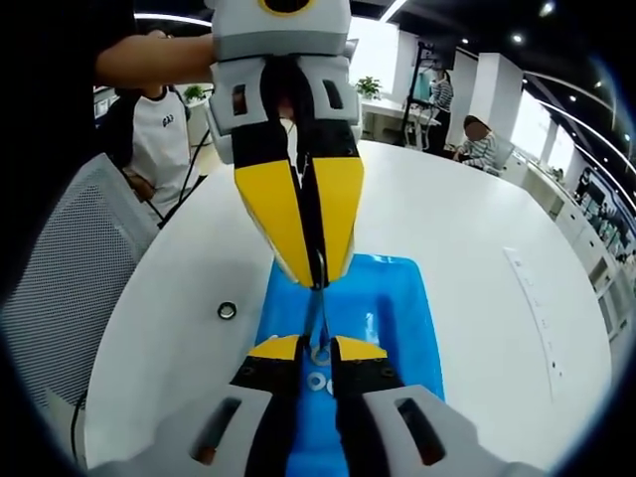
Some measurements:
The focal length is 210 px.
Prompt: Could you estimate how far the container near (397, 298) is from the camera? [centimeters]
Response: 18.3 cm.

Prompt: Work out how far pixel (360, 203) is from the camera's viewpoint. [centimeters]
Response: 32.7 cm.

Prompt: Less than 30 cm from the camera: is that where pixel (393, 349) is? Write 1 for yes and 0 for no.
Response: 1

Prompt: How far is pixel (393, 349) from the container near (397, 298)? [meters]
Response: 0.048 m.

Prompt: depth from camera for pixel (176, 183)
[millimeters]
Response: 618 mm.

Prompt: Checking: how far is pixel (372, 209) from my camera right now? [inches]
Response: 12.5 in.

